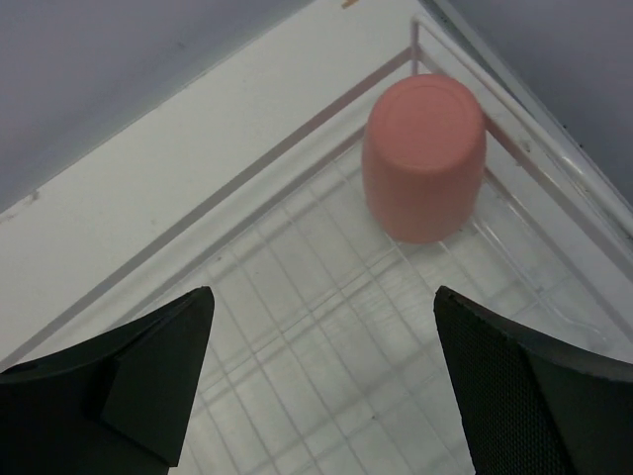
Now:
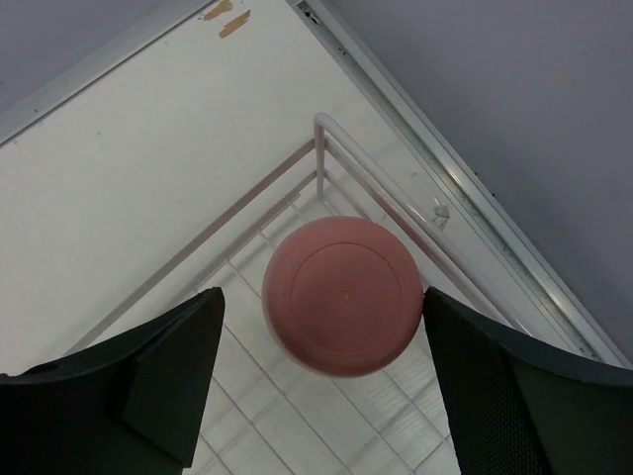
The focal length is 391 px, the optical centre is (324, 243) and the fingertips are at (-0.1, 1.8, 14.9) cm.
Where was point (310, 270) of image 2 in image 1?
[395, 116]
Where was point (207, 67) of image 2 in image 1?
[331, 31]
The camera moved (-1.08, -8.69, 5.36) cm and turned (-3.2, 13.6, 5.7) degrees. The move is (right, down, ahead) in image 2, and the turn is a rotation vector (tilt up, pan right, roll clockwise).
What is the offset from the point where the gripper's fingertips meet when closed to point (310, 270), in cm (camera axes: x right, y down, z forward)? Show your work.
Same point in image 1: (395, 116)
Lens distortion: small
Without the rotation = (395, 116) rotated by (3.2, -13.6, -5.7) degrees = (288, 91)
Parallax in y = 91 - 270 = -179 px
Pixels from centre = 91 - 243 = -152 px
Depth = (focal length * move down - pixels from centre * move ahead) / parallax = (391 * (-8.69) - (-152) * 5.36) / (-179) = (-3397.79 - (-814.72)) / (-179) = -2583.07 / (-179) = 14.4 cm
Right of the camera = (x - centre x) * depth / focal length = (310 - 324) * 14.4 / 391 = -0.5 cm
Down from the camera = (y - centre y) * depth / focal length = (270 - 243) * 14.4 / 391 = 1.0 cm
Offset = (right, down, depth) - fingertips = (-0.5, 1.0, 14.4) - (-0.1, 1.8, 14.9) = (-0.4, -0.8, -0.5) cm
Between the fingers? yes
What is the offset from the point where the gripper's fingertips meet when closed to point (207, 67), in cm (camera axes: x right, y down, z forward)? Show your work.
Same point in image 1: (331, 31)
Lens distortion: small
Without the rotation = (331, 31) rotated by (3.2, -13.6, -5.7) degrees = (212, 0)
Parallax in y = 0 - 67 = -67 px
Pixels from centre = 0 - 243 = -243 px
Depth = (focal length * move down - pixels from centre * move ahead) / parallax = (391 * (-8.69) - (-243) * 5.36) / (-67) = (-3397.79 - (-1302.48)) / (-67) = -2095.31 / (-67) = 31.3 cm
Right of the camera ≈ -9.5 cm
Down from the camera ≈ -14.2 cm
Offset = (right, down, depth) - fingertips = (-9.5, -14.2, 31.3) - (-0.1, 1.8, 14.9) = (-9.4, -16.0, 16.4) cm
Between the fingers? no
